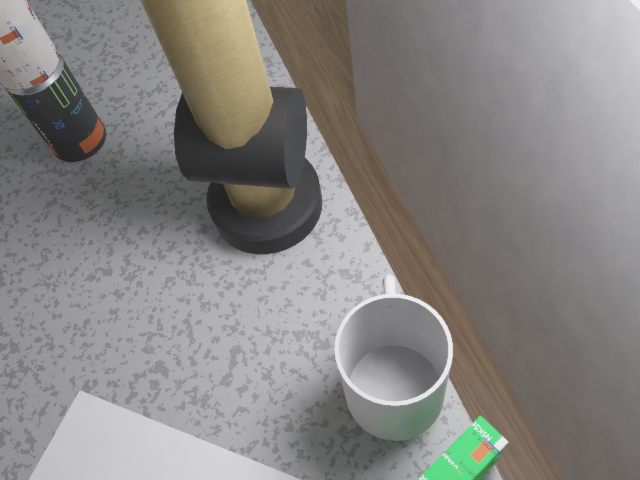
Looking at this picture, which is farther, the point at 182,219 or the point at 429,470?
the point at 182,219

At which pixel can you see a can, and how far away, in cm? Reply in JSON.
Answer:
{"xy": [62, 115], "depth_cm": 69.0}

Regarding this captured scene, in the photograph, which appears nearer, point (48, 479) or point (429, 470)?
point (429, 470)

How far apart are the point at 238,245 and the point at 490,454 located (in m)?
0.318

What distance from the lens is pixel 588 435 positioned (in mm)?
1039

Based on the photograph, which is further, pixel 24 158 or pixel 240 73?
pixel 24 158

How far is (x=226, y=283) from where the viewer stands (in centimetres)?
65.5

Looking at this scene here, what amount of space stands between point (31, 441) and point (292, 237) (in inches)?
12.09

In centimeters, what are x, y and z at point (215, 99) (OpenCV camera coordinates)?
(-8.0, -10.7, 49.4)

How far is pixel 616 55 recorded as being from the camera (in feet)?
2.003

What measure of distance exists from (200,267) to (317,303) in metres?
0.130

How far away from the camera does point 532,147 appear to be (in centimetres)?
84.3

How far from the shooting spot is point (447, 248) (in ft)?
4.570

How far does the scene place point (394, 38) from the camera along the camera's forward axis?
119.6 centimetres

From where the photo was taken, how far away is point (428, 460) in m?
0.549

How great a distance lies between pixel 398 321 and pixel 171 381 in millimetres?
224

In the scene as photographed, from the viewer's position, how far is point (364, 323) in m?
0.536

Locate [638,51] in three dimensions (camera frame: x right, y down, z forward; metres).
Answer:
(0.284, -0.168, 0.579)
